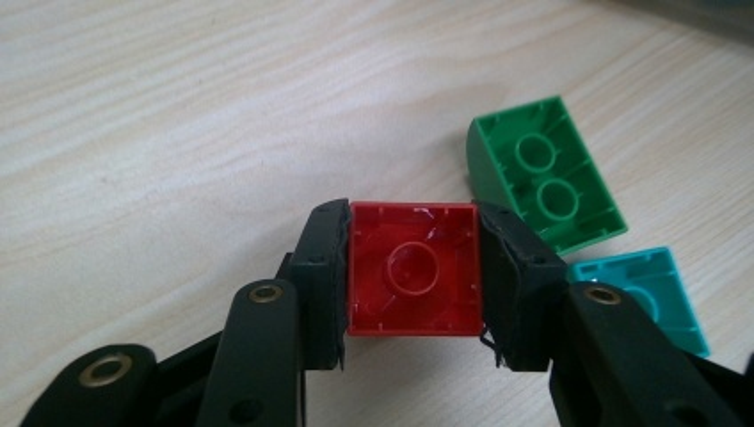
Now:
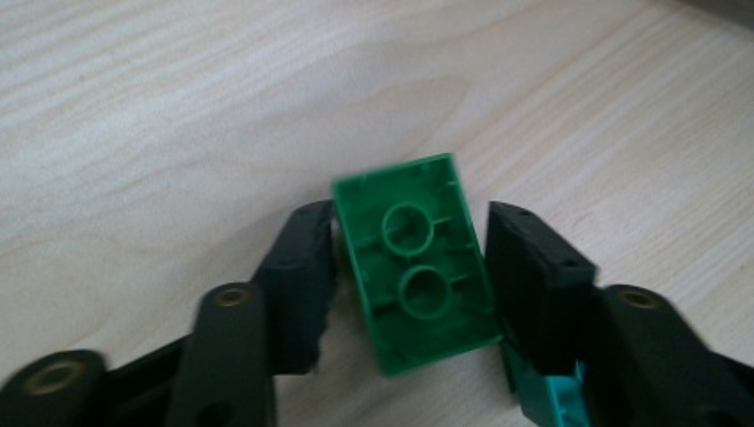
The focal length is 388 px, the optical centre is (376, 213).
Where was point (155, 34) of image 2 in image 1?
[256, 50]
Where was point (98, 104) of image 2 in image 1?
[210, 99]
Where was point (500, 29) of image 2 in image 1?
[532, 48]
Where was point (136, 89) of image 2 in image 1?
[239, 89]
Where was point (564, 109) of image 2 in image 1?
[591, 111]
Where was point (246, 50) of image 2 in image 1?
[325, 62]
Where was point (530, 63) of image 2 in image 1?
[559, 74]
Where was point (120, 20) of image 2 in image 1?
[230, 40]
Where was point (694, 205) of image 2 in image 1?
[718, 194]
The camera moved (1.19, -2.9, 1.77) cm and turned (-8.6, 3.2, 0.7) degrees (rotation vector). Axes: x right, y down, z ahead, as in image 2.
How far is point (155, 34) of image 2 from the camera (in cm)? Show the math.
In image 1: (256, 50)
Lens distortion: small
With the camera's turn undone = (256, 50) rotated by (8.6, -3.2, -0.7) degrees = (218, -26)
Shift in x = 218 - 155 = 63 px
Pixels from centre = 218 - 376 = -158 px
Depth = (focal length * move right - pixels from centre * move ahead) / shift = (388 * 1.19 - (-158) * 1.77) / 63 = (461.72 - (-279.66)) / 63 = 741.38 / 63 = 11.8 cm
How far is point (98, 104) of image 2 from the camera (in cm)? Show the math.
In image 1: (210, 99)
Lens distortion: small
With the camera's turn undone = (210, 99) rotated by (8.6, -3.2, -0.7) degrees = (171, 31)
Shift in x = 171 - 98 = 73 px
Pixels from centre = 171 - 376 = -205 px
Depth = (focal length * move right - pixels from centre * move ahead) / shift = (388 * 1.19 - (-205) * 1.77) / 73 = (461.72 - (-362.85)) / 73 = 824.57 / 73 = 11.3 cm
